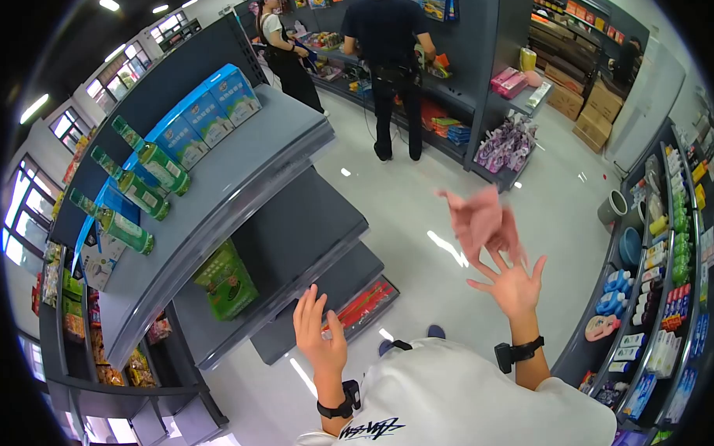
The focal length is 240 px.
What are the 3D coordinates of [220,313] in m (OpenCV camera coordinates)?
(-0.371, 0.237, 0.534)

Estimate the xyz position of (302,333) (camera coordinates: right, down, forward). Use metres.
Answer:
(-0.096, 0.188, 0.374)

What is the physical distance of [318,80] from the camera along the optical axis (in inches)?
114.23

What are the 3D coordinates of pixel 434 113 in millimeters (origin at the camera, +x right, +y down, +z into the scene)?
(705, -1024, 1981)

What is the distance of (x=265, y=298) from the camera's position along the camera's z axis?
56.1 cm

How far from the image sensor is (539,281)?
0.369 meters

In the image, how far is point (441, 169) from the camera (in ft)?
6.577

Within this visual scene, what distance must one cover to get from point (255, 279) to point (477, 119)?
161.7cm

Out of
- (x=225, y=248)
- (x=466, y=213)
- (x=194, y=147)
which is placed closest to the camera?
(x=194, y=147)

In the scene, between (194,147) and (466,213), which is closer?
(194,147)

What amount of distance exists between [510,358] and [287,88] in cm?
296.7

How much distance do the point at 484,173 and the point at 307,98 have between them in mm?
2064

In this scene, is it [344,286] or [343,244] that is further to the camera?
[344,286]

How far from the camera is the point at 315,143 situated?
32.3 cm

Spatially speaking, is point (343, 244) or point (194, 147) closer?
point (194, 147)

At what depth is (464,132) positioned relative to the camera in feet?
5.910

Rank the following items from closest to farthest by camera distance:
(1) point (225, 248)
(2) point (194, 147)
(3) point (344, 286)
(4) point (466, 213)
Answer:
(2) point (194, 147)
(4) point (466, 213)
(1) point (225, 248)
(3) point (344, 286)

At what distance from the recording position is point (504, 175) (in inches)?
67.32

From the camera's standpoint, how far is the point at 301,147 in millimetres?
316

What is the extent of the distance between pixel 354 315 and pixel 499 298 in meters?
1.085

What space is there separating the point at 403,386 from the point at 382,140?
6.040 ft

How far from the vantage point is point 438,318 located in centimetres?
142.7

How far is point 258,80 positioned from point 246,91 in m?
0.159
